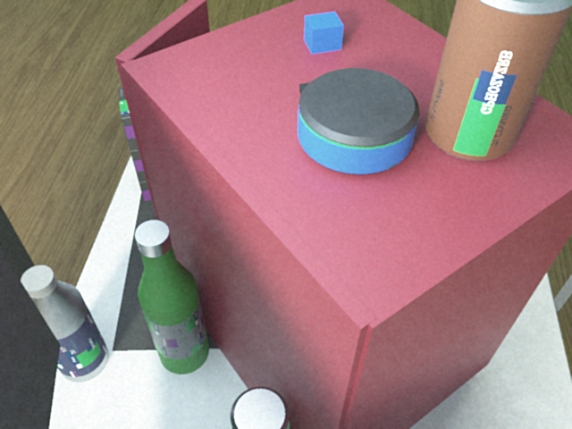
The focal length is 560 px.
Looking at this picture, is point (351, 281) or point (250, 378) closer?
point (351, 281)

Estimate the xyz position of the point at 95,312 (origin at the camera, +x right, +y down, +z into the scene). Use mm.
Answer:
(-243, 125, 718)

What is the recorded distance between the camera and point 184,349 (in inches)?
24.48

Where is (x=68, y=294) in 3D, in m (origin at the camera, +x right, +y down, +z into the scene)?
(-0.221, 0.081, 0.572)

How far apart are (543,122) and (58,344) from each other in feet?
1.556

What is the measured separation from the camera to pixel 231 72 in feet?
1.548

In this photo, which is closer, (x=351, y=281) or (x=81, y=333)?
(x=351, y=281)

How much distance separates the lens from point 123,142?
214.3 centimetres

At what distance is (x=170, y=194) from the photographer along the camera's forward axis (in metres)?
0.540

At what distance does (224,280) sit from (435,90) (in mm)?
250

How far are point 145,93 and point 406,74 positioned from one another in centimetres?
21.7

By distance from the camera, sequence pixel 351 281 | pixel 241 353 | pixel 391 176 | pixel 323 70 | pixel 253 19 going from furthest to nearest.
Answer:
pixel 241 353 → pixel 253 19 → pixel 323 70 → pixel 391 176 → pixel 351 281

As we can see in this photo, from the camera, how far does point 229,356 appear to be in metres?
0.658

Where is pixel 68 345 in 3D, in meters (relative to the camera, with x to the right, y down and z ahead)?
(-0.229, 0.138, 0.593)

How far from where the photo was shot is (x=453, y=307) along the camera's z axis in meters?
0.400

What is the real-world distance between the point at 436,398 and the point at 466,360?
66mm

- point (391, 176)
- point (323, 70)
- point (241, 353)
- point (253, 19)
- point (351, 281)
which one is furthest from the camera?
point (241, 353)

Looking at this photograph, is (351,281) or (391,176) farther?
(391,176)

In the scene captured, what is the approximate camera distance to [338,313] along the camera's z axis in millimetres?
333

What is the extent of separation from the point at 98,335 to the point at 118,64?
31.4cm

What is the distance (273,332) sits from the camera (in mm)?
465

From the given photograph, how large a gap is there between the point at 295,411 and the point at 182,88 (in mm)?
306

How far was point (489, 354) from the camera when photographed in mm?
633
